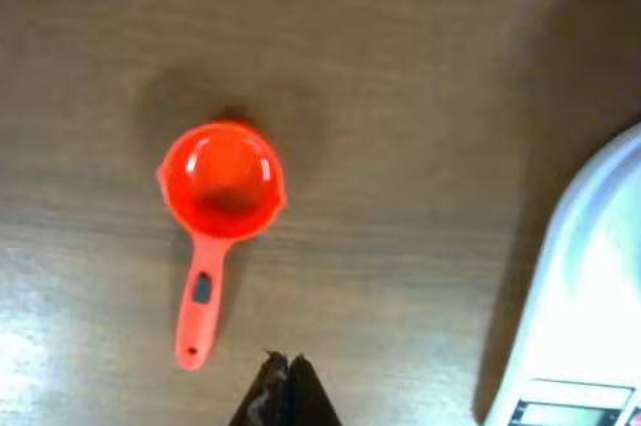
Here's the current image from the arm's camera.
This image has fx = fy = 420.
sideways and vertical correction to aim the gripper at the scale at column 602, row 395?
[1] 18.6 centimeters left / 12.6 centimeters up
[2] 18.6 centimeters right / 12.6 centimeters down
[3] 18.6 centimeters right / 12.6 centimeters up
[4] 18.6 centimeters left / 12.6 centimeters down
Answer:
[2] 18.6 centimeters right / 12.6 centimeters down
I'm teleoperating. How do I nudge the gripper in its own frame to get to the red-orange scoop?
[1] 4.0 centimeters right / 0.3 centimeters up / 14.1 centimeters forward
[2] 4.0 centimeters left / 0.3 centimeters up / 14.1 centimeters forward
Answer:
[2] 4.0 centimeters left / 0.3 centimeters up / 14.1 centimeters forward
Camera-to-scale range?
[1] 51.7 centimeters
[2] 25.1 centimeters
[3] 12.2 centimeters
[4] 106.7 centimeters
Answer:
[2] 25.1 centimeters
